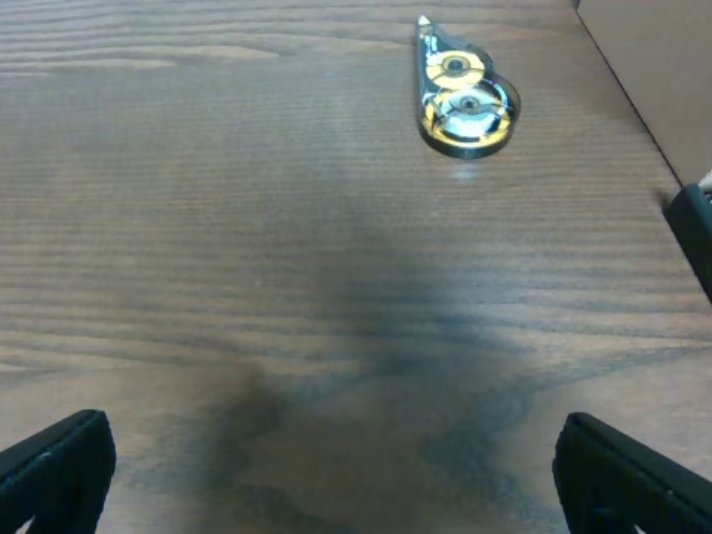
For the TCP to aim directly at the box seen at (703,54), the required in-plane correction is one hundred forty-six millimetres right and sixty-five millimetres up.
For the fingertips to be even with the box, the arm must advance one hundred thirty-four millimetres.
